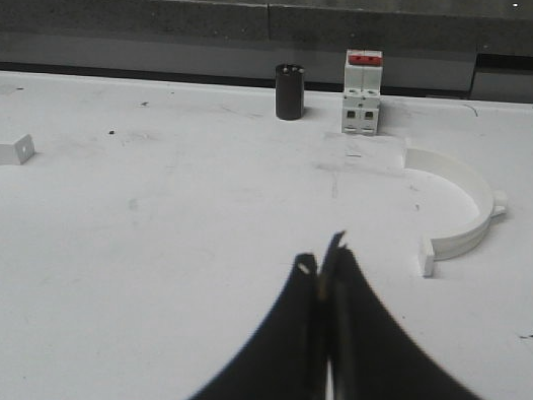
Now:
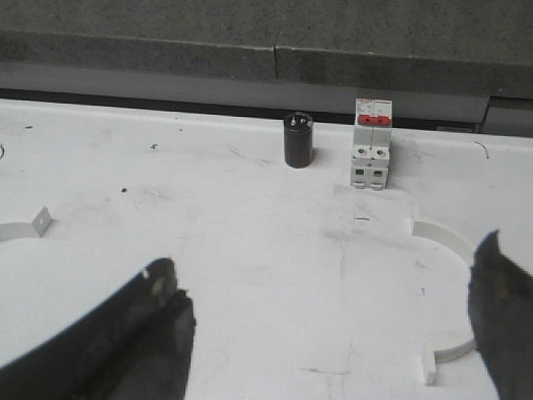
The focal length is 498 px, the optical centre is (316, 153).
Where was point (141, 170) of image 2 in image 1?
[130, 119]
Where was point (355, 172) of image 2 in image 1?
[346, 115]
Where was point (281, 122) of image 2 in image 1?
[273, 86]
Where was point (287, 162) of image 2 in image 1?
[278, 116]
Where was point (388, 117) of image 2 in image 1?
[379, 57]
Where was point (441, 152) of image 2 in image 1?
[431, 111]
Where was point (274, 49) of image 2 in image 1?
[267, 6]
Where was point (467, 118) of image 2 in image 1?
[455, 86]
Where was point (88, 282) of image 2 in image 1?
[68, 198]
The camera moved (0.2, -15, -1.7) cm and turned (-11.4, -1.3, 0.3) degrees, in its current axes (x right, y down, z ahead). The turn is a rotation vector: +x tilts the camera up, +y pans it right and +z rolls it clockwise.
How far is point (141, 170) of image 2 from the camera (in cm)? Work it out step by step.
In image 1: (130, 119)
Lens distortion: small
Without the rotation = (130, 119) rotated by (11.4, 1.3, -0.3) degrees = (136, 18)
Disparity in y = 18 - 170 = -152 px
Pixels from centre = 18 - 153 = -135 px
Depth = (focal length * move down - pixels from centre * move ahead) / disparity = (498 * (-15) - (-135) * (-1.7)) / (-152) = (-7470 - 229.5) / (-152) = -7699.5 / (-152) = 50.7 cm
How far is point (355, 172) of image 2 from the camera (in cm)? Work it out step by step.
In image 1: (346, 115)
Lens distortion: small
Without the rotation = (346, 115) rotated by (11.4, 1.3, -0.3) degrees = (358, 12)
Disparity in y = 12 - 172 = -160 px
Pixels from centre = 12 - 153 = -141 px
Depth = (focal length * move down - pixels from centre * move ahead) / disparity = (498 * (-15) - (-141) * (-1.7)) / (-160) = (-7470 - 239.7) / (-160) = -7709.7 / (-160) = 48.2 cm
